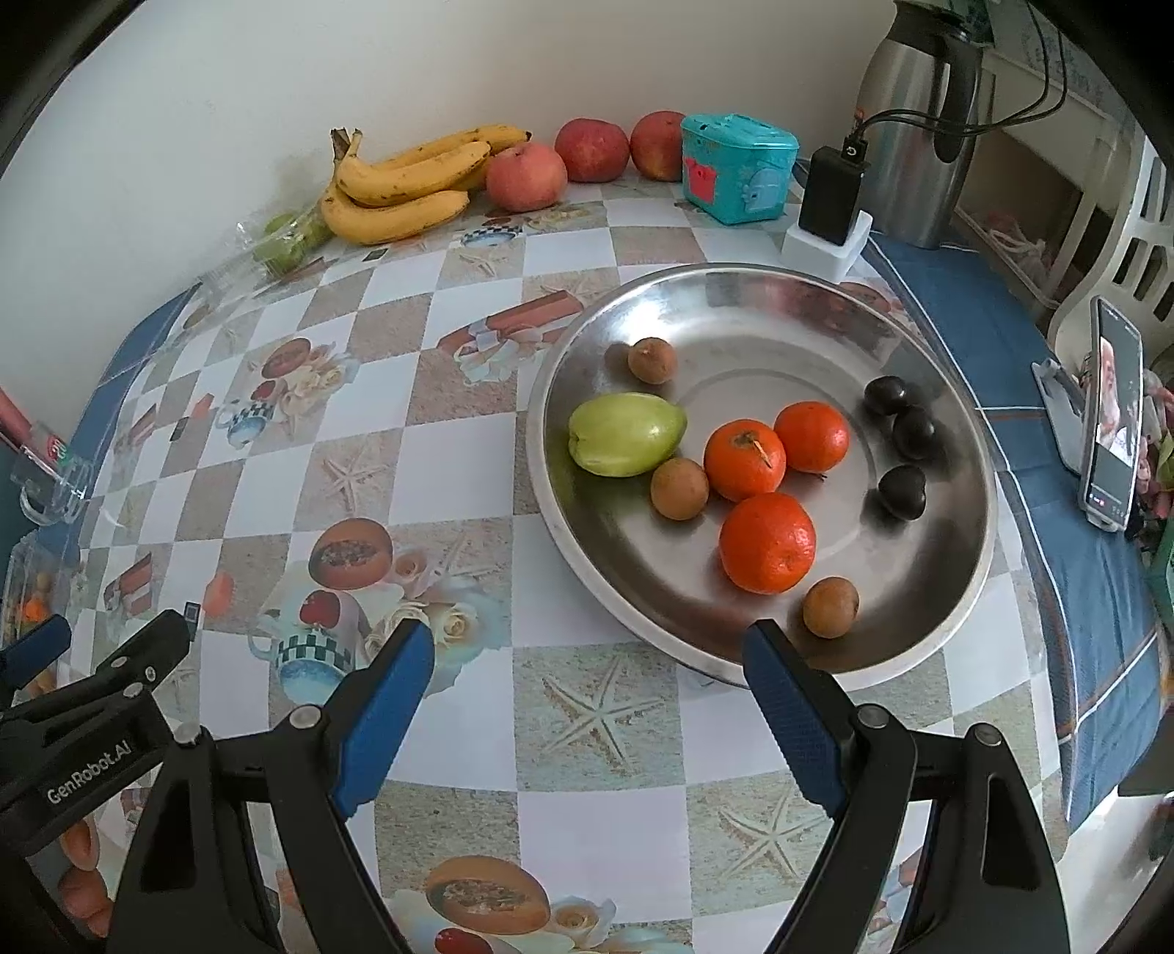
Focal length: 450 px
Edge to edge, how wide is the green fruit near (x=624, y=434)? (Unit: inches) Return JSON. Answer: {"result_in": 2.0}
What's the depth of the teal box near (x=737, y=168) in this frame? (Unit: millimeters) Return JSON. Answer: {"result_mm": 259}
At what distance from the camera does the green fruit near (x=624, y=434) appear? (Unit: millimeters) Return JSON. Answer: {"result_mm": 187}
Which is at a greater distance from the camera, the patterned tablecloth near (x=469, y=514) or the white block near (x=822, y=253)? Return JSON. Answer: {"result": "white block"}
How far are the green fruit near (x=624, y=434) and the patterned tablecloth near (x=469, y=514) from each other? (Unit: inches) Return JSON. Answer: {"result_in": 3.3}
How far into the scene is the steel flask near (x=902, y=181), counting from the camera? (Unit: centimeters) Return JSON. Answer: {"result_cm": 26.4}
